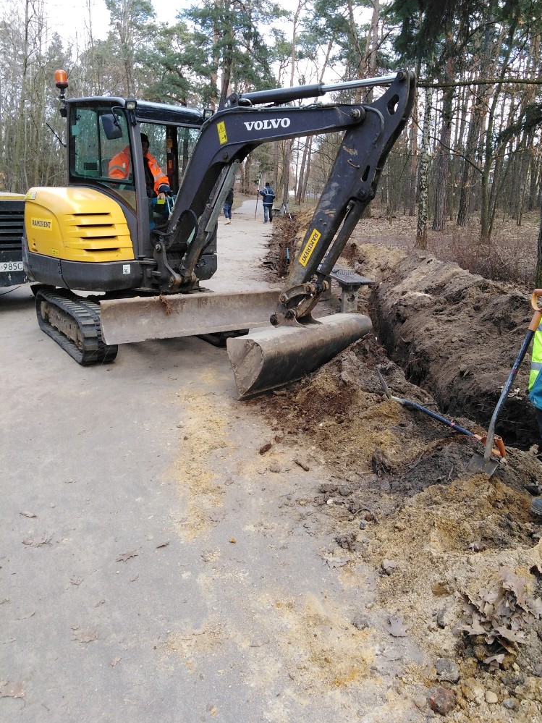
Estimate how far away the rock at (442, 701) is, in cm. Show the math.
Edge pixels: (433, 710), (452, 691)
Actual size: about 10.7 cm
Apparent size = sqrt((452 - 433)^2 + (710 - 691)^2) = 27 px
Focal length: about 540 px
Depth = focal length * actual size / apparent size = 540 * 10.7 / 27 = 214.0 cm
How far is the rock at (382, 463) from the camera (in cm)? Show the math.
Edge pixels: (375, 448), (389, 473)
Actual size: about 20.7 cm
Apparent size = sqrt((389 - 375)^2 + (473 - 448)^2) = 29 px
Depth = focal length * actual size / apparent size = 540 * 20.7 / 29 = 385.4 cm
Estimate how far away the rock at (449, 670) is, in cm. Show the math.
Edge pixels: (435, 668), (459, 668)
Actual size: about 9.9 cm
Apparent size = 459 - 435 = 24 px
Depth = focal length * actual size / apparent size = 540 * 9.9 / 24 = 222.8 cm
